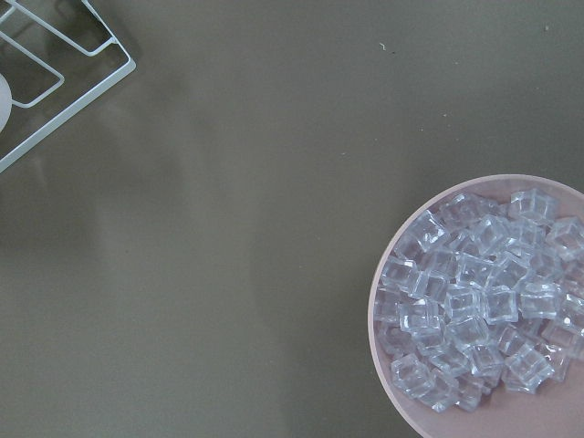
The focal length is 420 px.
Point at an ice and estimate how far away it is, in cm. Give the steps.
Location: (534, 205)
Edge pixels: (529, 220), (538, 189)
Size in pixels = sqrt((538 - 529)**2 + (220 - 189)**2) = 32 px
True size ~ 2.4 cm
Depth = focal length * true size / size in pixels = 420 * 2.4 / 32 = 31.5 cm
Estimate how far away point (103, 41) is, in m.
0.381
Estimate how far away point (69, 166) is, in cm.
38.2
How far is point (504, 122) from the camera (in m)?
0.390
